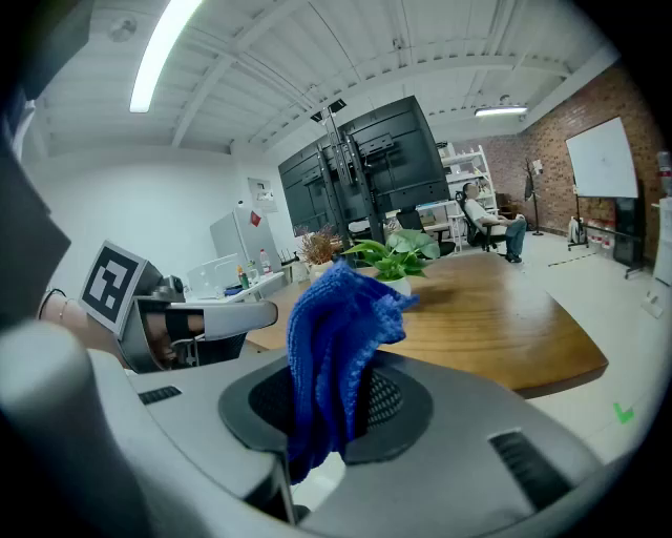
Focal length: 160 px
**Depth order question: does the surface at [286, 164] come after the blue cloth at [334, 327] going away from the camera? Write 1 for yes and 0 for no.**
1

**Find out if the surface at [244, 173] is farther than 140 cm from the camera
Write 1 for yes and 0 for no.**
1

